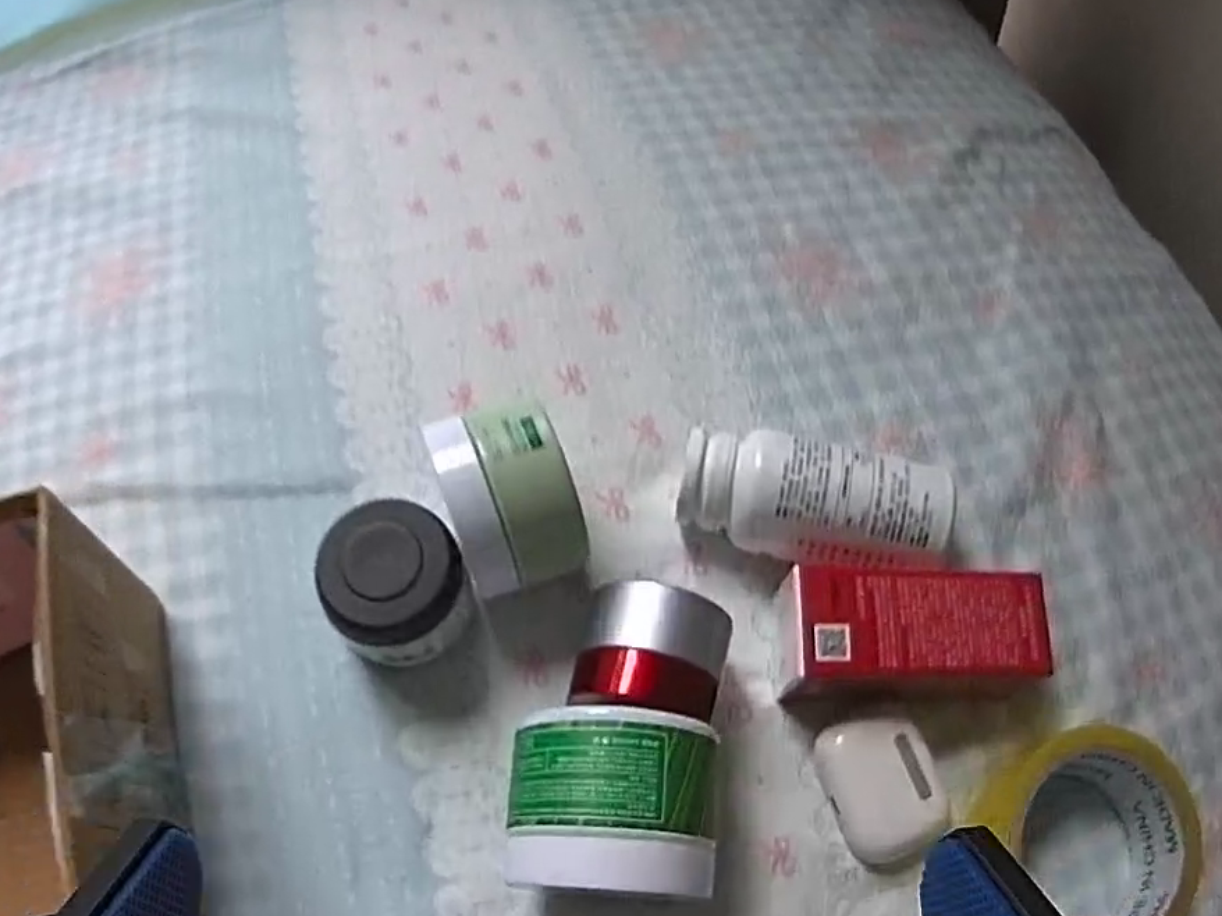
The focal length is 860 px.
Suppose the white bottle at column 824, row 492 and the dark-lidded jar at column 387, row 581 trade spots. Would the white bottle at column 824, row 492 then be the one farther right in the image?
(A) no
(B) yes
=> (A)
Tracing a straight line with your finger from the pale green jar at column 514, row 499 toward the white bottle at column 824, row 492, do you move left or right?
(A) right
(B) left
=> (A)
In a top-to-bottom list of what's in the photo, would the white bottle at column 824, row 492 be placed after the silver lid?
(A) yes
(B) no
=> (B)
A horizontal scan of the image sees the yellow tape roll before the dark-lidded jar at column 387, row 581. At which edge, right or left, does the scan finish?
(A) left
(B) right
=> (A)
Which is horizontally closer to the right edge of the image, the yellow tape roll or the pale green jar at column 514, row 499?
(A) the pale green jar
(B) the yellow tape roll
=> (B)
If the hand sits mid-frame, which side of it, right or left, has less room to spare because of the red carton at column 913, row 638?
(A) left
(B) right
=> (B)
